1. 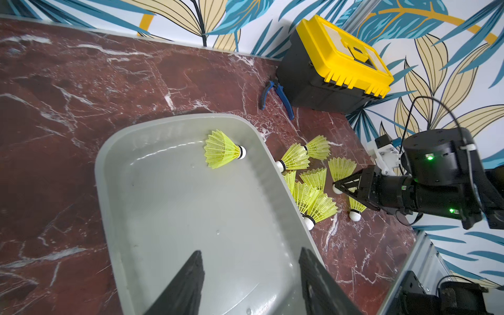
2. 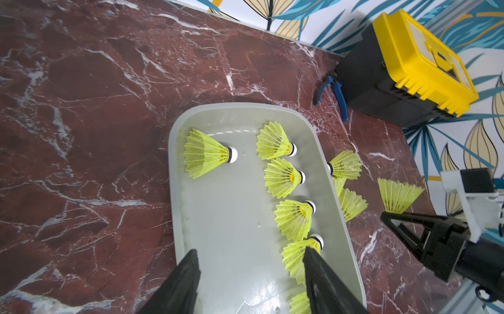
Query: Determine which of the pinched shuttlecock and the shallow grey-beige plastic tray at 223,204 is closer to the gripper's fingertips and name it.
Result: pinched shuttlecock
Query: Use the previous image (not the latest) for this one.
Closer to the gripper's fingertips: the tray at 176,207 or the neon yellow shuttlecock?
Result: tray
